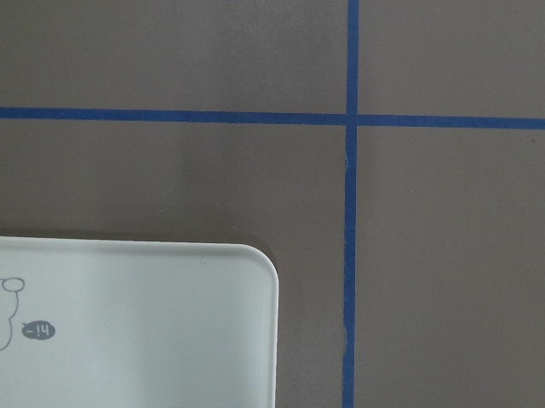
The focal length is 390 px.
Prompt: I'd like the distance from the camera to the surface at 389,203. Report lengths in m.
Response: The camera is separated from the surface at 389,203 by 0.346m.

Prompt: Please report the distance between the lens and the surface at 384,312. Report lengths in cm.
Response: The z-distance from the camera to the surface at 384,312 is 34.1cm.

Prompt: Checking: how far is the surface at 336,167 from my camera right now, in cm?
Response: Relative to the camera, the surface at 336,167 sits at a depth of 34.7cm.

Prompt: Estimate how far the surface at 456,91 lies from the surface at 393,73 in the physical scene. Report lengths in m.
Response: The distance from the surface at 393,73 to the surface at 456,91 is 0.058m.

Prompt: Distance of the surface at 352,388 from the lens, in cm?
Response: In camera coordinates, the surface at 352,388 has a depth of 33.8cm.

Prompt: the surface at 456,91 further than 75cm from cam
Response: No

